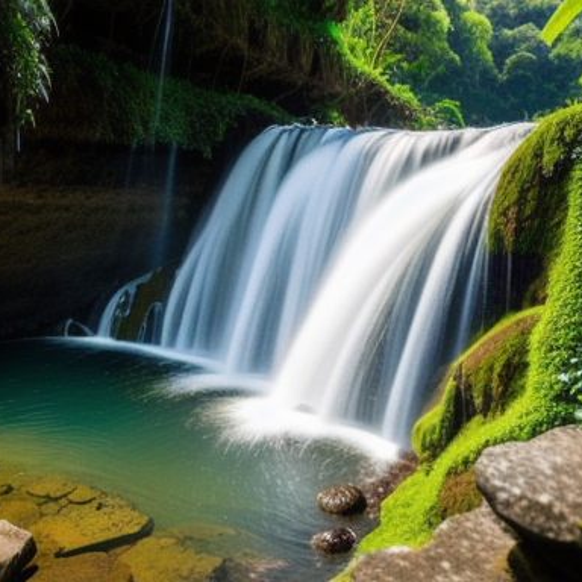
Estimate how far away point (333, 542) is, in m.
3.084
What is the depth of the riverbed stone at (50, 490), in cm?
372.3
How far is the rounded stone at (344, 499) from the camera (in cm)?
347.5
